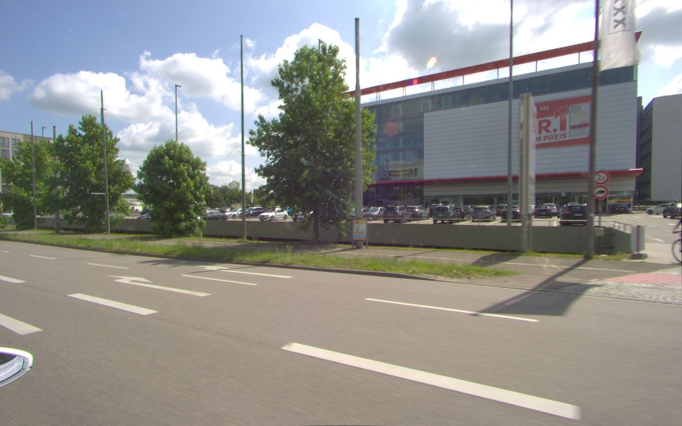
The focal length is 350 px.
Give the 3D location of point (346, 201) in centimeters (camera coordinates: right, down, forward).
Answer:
(27, -96, 1976)

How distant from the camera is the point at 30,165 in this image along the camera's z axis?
136 feet

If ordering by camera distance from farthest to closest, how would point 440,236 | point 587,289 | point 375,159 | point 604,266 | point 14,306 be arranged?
point 440,236
point 375,159
point 604,266
point 587,289
point 14,306

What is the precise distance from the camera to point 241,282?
8884mm

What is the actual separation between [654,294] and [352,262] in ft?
24.6

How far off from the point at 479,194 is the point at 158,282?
225 ft

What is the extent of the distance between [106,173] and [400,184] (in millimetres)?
53251

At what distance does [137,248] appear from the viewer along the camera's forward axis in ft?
56.6

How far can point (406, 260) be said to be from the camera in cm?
1082

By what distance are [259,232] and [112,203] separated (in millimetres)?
15762

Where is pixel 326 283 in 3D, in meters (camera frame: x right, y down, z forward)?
(-0.39, 1.55, 8.84)

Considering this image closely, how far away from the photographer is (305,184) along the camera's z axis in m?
18.4

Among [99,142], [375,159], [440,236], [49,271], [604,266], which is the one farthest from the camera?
[99,142]

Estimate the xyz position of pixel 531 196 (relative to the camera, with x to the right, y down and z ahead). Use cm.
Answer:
(697, -82, 1282)

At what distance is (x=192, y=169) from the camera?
25108mm

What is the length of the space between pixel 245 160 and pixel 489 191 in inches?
2330

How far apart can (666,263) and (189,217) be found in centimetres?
2533

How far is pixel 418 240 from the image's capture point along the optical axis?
70.5ft

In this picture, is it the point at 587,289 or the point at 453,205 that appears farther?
the point at 453,205

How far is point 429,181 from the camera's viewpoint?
6860 centimetres

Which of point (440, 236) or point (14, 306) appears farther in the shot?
point (440, 236)

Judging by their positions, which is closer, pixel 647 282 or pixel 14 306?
pixel 14 306

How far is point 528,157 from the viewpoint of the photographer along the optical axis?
41.5 ft
